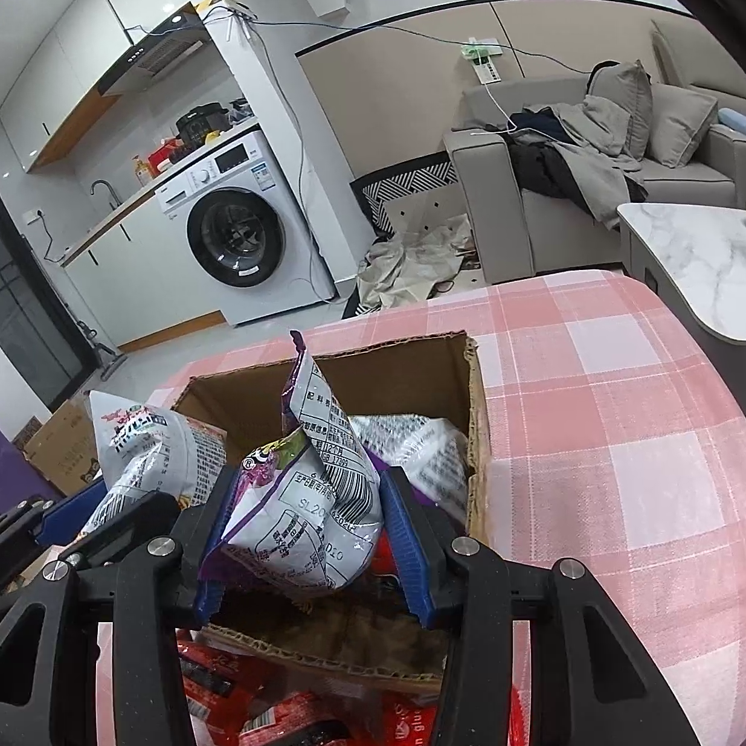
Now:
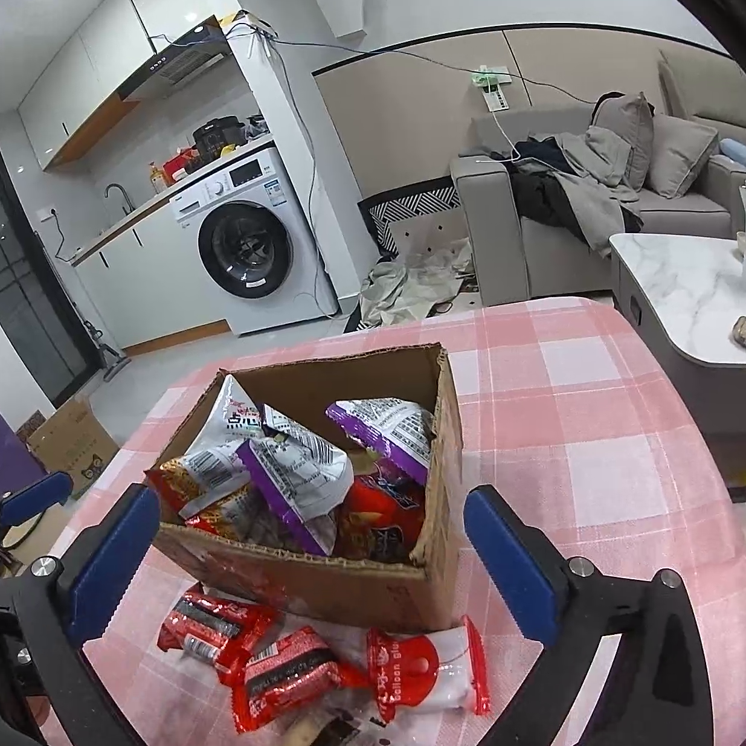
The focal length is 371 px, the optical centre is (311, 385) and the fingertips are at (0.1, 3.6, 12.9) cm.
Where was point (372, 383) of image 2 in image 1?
[386, 381]
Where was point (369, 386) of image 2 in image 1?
[383, 386]
